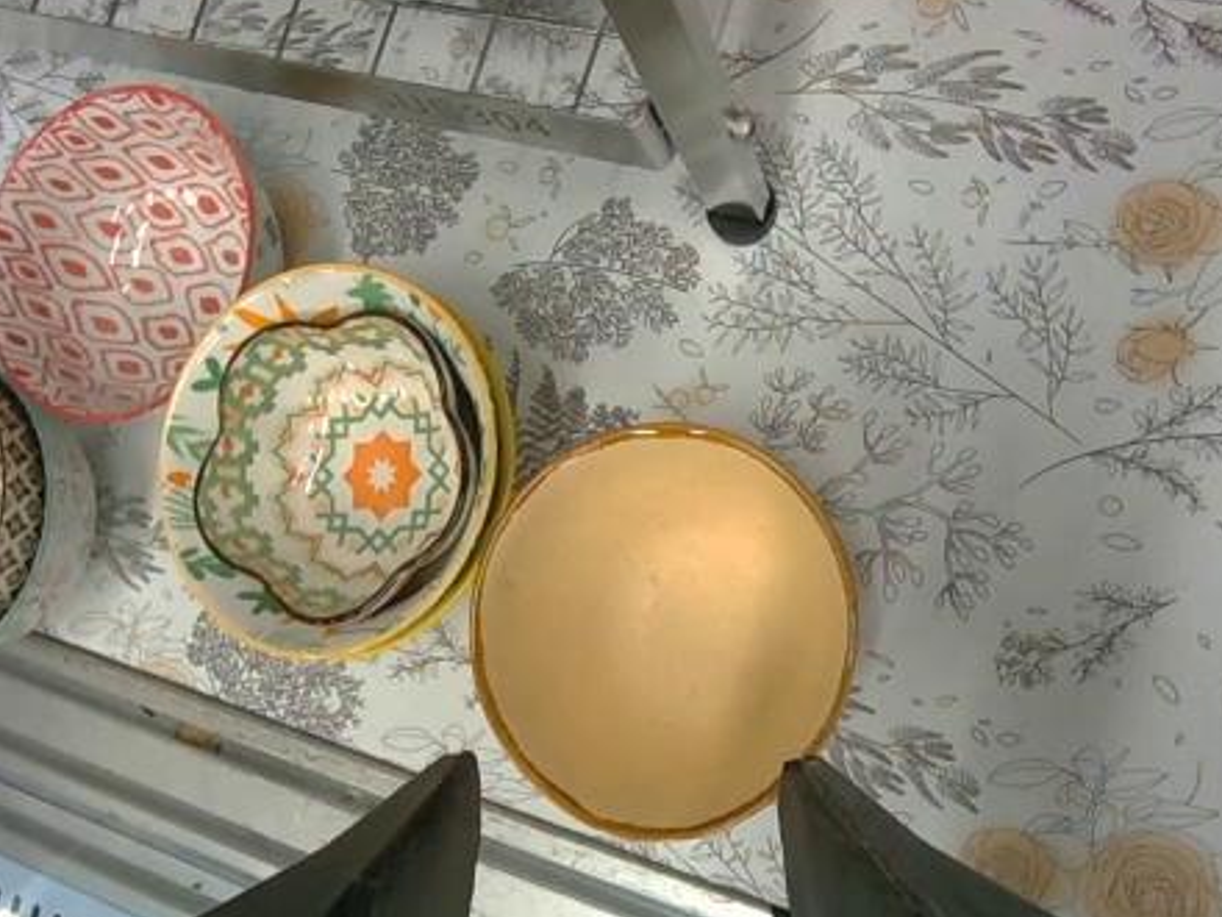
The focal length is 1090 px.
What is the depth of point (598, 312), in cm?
37.9
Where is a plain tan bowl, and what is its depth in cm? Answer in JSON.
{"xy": [665, 604], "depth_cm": 35.4}
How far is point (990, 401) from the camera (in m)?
0.339
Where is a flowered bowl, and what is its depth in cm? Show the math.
Pixel: (129, 229)
Opposite edges: (9, 372), (218, 126)
Apparent span = sqrt((218 - 9)^2 + (372 - 126)^2) = 323 px
Physical span: about 11.5 cm
Distance from the camera = focal length * physical span / apparent span = 1090 * 11.5 / 323 = 38.8 cm
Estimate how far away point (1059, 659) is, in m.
0.330
